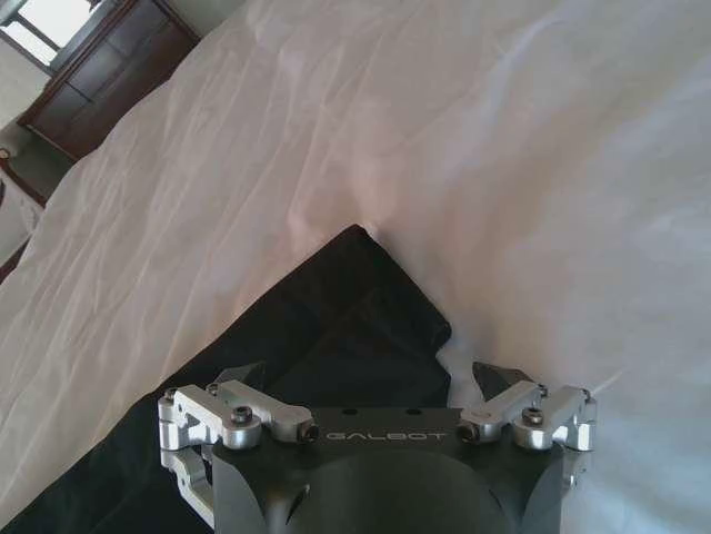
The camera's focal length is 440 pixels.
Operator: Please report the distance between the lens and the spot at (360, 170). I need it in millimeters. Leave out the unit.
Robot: 350
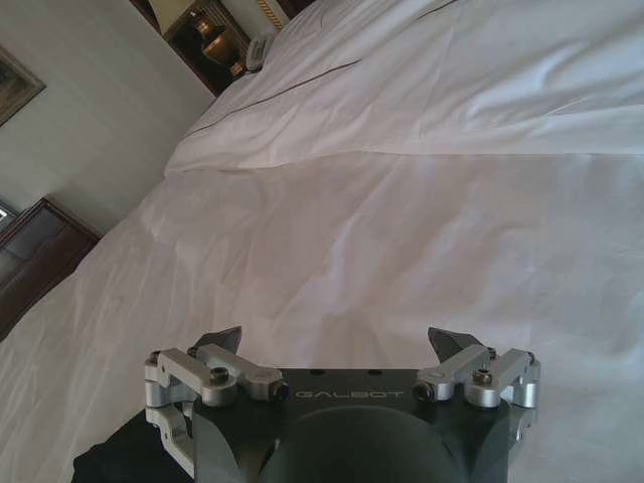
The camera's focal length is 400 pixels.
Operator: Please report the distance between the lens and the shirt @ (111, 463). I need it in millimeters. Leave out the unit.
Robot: 428
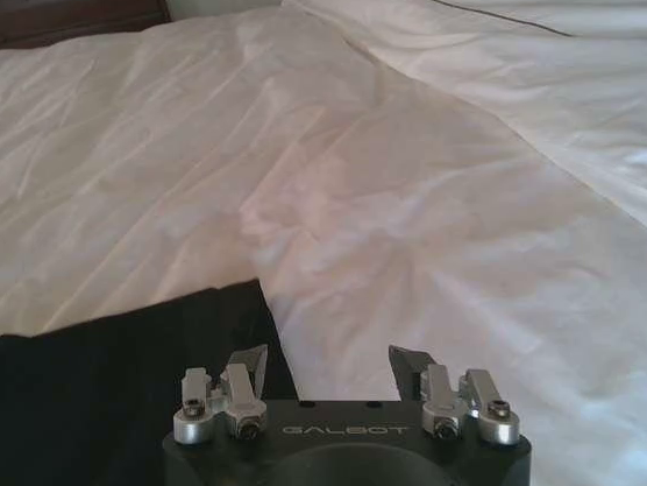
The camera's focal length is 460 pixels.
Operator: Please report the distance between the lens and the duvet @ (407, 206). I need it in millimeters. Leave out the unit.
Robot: 485
